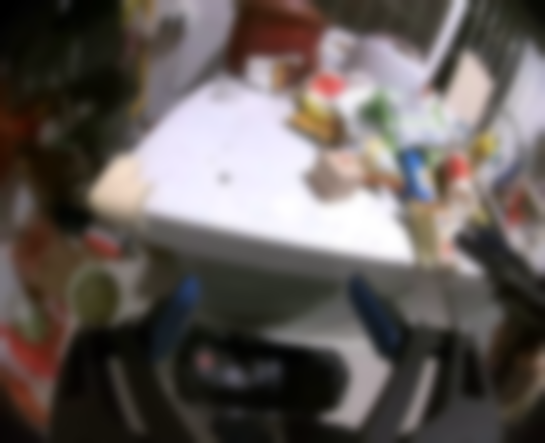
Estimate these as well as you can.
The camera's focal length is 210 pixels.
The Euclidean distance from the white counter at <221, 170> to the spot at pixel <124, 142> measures 74.5 centimeters.
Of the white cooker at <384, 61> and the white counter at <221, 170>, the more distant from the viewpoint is the white cooker.
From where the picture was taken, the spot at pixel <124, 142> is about 61.9 centimeters away.
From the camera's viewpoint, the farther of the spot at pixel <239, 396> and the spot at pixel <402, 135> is the spot at pixel <239, 396>.
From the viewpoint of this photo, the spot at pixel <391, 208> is 21.4 centimeters away.
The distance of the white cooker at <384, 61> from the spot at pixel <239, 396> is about 102.4 centimeters.
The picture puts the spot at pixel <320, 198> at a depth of 18.7 centimeters.
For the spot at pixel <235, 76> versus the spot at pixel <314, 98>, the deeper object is the spot at pixel <235, 76>.
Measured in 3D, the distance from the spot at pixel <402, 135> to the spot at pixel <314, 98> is 16.1 centimeters.
